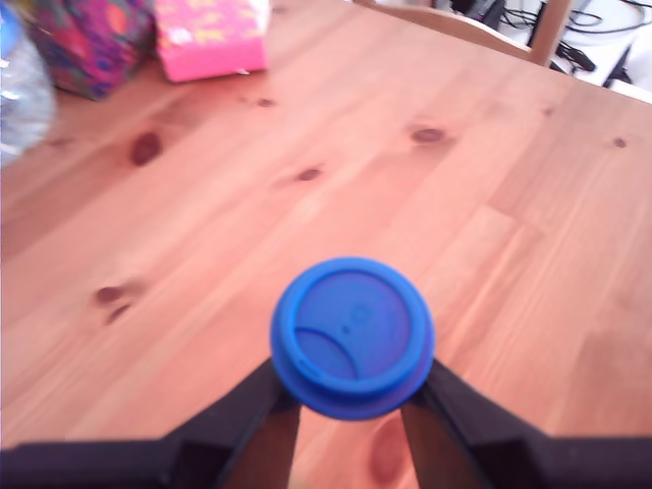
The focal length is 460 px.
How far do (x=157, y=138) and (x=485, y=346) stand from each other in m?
0.297

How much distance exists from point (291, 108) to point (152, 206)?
0.491 ft

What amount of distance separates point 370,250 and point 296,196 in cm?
7.2

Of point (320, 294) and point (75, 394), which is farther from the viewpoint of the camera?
point (75, 394)

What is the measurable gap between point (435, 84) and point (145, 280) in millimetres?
305

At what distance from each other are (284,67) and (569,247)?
0.298 metres

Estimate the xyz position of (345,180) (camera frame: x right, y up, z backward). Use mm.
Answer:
(13, 52, -350)

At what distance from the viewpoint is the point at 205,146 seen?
373 mm

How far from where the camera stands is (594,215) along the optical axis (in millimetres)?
328

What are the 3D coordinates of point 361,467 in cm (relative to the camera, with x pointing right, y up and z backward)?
(1.6, -10.8, -22.8)

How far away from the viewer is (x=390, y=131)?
15.11 inches

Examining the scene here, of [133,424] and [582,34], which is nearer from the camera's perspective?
[133,424]

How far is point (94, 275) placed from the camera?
0.977ft

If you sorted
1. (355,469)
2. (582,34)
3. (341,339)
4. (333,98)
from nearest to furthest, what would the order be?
(341,339) < (355,469) < (333,98) < (582,34)

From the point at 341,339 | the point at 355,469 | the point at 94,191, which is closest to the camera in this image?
the point at 341,339

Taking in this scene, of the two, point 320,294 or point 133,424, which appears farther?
point 133,424

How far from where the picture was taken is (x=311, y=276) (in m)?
0.102

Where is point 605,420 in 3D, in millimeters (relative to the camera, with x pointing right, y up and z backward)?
(145, -90, -242)

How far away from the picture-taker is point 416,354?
9.3 centimetres

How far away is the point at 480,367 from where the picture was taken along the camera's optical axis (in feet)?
0.851

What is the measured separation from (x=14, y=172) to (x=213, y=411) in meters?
0.358

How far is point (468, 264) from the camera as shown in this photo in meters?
0.302

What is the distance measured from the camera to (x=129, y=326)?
0.275m
